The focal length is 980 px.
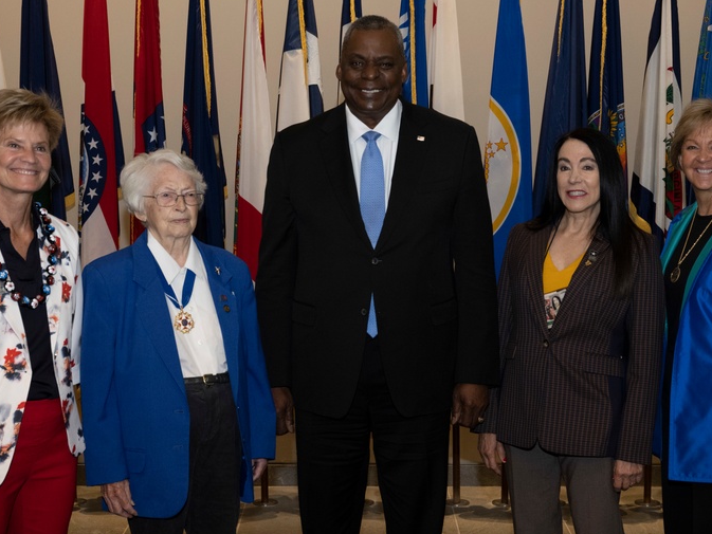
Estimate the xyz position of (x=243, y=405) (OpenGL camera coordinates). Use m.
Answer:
(-0.30, -0.37, -2.61)

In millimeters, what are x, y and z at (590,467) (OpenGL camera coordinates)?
(629, -539, -2617)

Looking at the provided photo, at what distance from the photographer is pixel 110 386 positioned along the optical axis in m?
2.47

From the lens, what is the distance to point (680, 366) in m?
2.70

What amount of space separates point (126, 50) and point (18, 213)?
3.01m

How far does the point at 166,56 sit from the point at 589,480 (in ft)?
11.5

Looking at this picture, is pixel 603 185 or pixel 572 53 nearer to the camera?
pixel 603 185

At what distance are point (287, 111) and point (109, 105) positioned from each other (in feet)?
2.73

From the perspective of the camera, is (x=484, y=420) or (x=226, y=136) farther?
(x=226, y=136)

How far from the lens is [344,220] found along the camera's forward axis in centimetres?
271

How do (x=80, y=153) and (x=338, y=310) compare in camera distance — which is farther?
(x=80, y=153)

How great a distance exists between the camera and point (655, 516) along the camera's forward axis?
180 inches

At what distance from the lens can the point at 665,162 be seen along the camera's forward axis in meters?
4.50

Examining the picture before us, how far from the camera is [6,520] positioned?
2.38 metres

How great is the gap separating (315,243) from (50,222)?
70 cm

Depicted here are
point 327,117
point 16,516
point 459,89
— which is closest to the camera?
point 16,516

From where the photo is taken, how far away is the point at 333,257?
271 centimetres

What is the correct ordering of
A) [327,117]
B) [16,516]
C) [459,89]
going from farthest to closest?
[459,89], [327,117], [16,516]

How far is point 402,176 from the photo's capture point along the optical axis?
2721 mm

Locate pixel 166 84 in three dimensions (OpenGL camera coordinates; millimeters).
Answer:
(-1005, 971, -5253)

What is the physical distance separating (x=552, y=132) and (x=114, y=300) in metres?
2.72

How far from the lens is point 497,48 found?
15.3 feet

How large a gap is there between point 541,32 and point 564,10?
2.05 feet
